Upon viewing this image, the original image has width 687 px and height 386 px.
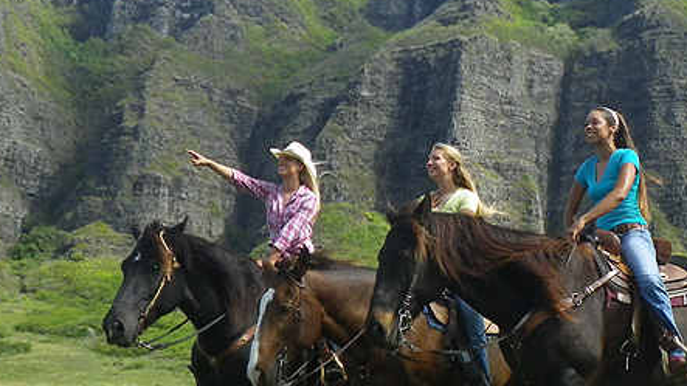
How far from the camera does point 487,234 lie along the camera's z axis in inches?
298

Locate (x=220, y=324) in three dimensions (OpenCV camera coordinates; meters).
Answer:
(-1.16, 1.29, 9.25)

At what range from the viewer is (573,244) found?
768 cm

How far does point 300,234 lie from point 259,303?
4.67 ft

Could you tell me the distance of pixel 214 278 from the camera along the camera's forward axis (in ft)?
30.7

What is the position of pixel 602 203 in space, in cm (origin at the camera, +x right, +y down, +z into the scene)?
(229, 10, 802)

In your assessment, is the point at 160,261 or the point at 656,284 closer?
the point at 656,284

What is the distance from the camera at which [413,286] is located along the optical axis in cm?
729

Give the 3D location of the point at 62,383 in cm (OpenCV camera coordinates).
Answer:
(-1866, 1294, 6567)

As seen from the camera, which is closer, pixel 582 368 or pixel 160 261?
pixel 582 368

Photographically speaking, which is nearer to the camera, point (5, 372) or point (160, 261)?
point (160, 261)

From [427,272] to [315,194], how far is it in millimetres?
2896

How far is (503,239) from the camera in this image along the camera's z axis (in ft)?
24.9

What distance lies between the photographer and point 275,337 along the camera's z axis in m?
8.00

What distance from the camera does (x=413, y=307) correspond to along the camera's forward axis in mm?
7376

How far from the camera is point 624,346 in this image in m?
7.84

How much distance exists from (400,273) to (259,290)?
2.50m

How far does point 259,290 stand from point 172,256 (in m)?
0.89

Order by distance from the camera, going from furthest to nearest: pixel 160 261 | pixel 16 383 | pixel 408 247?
pixel 16 383
pixel 160 261
pixel 408 247

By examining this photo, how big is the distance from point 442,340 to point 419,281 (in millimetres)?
1329

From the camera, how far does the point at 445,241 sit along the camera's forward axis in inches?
296

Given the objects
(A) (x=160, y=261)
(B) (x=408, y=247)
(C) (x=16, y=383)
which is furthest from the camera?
(C) (x=16, y=383)

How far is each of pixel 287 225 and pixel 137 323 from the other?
1.82m
